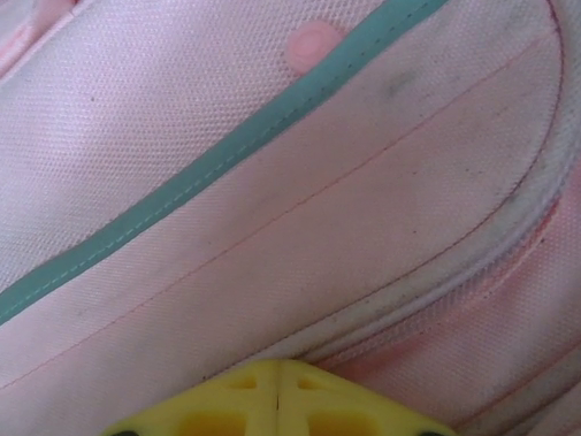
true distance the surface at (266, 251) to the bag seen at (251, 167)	0.019 m
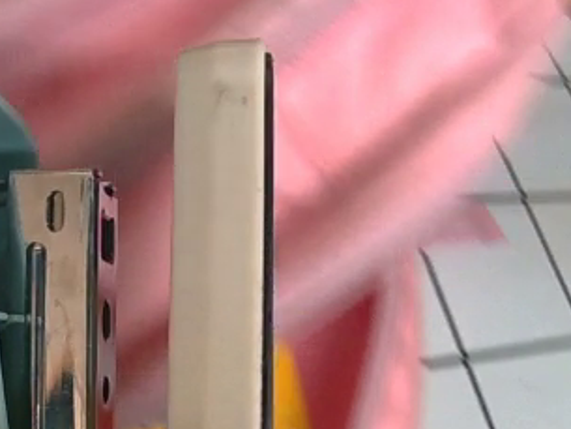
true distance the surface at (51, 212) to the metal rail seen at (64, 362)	0.021 m
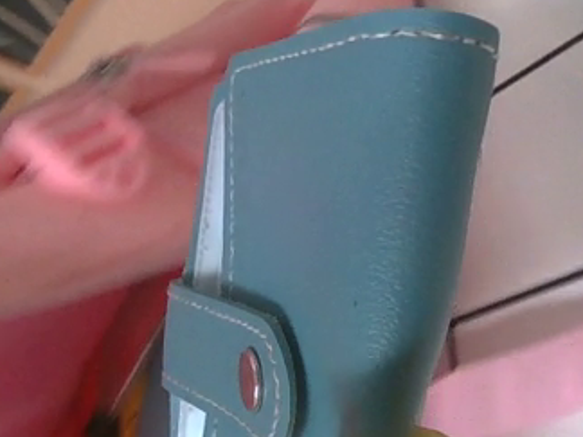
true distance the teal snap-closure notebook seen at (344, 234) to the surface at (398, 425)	0.024 m
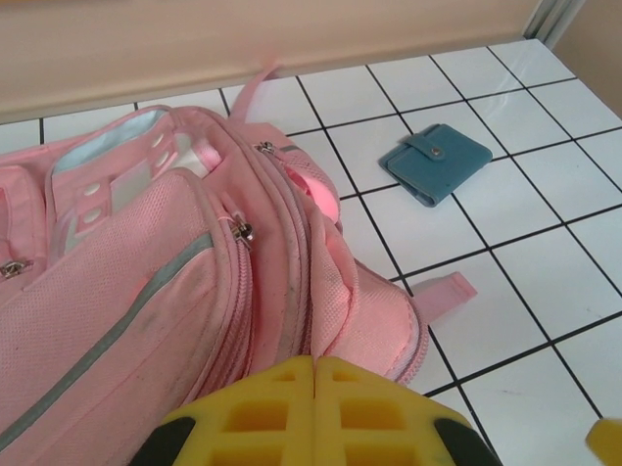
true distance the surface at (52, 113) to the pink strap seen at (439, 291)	0.460 m
